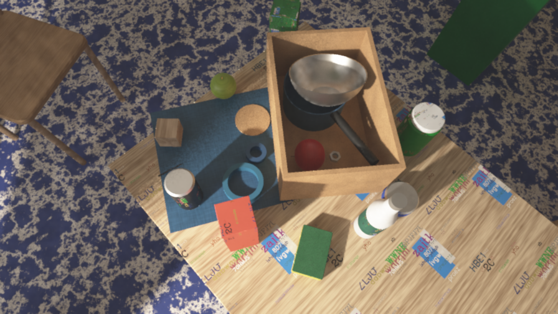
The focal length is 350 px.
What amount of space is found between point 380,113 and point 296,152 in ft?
0.725

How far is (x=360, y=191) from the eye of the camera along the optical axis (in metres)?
0.872

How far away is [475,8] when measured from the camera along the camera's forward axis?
1.656 metres

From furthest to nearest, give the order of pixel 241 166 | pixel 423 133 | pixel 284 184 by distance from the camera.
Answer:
1. pixel 241 166
2. pixel 423 133
3. pixel 284 184

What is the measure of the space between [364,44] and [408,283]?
23.32 inches

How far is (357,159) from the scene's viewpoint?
3.027ft

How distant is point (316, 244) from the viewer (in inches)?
31.64

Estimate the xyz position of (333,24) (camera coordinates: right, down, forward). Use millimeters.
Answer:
(328, -796, 2111)

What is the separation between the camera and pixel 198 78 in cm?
192.6

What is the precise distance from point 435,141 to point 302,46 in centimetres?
44.0

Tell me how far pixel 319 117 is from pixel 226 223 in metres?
0.372

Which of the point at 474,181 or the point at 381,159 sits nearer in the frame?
the point at 381,159

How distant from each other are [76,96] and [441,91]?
198.0 cm

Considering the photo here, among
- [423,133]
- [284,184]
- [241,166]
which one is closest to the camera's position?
[284,184]

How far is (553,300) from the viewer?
80.8cm

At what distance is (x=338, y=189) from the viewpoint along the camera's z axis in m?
0.832

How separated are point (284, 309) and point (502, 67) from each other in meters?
1.989

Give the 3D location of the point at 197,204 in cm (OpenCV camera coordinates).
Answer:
(-19.6, 11.2, 83.7)

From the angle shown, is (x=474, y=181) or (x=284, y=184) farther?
(x=474, y=181)

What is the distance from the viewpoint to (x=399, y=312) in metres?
0.786

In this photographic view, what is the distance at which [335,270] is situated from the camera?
816 mm

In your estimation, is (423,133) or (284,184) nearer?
(284,184)

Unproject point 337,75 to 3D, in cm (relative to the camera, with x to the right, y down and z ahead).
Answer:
(15.4, -21.2, 91.6)
